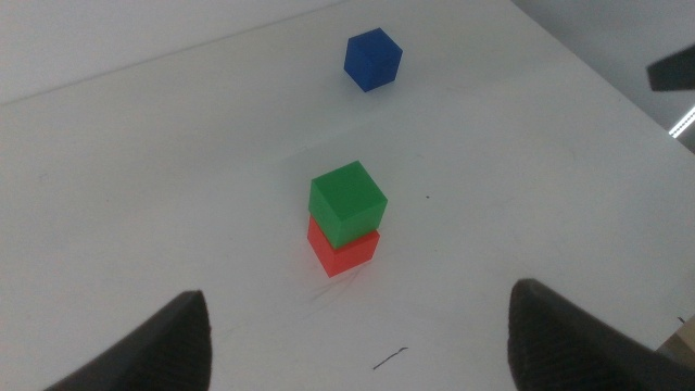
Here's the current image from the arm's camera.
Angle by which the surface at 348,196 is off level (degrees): 2
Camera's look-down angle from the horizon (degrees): 55
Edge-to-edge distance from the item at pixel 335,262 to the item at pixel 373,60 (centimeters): 22.3
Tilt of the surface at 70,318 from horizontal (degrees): 0
